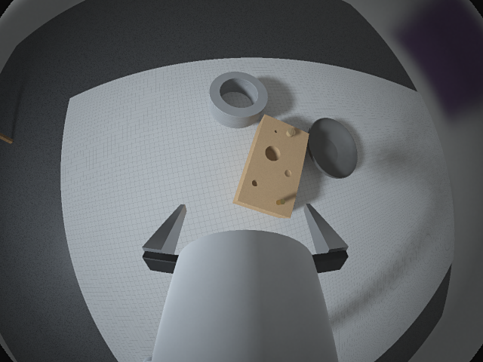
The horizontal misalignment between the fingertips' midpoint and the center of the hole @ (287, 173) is 4.7 inches.
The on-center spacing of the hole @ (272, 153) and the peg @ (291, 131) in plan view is 2.2 inches.
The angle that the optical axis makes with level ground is 75 degrees.
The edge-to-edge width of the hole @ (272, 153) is 1.1 inches.
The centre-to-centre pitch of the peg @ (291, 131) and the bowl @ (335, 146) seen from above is 4.8 inches.
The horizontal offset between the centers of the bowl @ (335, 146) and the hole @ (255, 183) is 8.3 inches.
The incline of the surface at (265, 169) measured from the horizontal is 0 degrees.
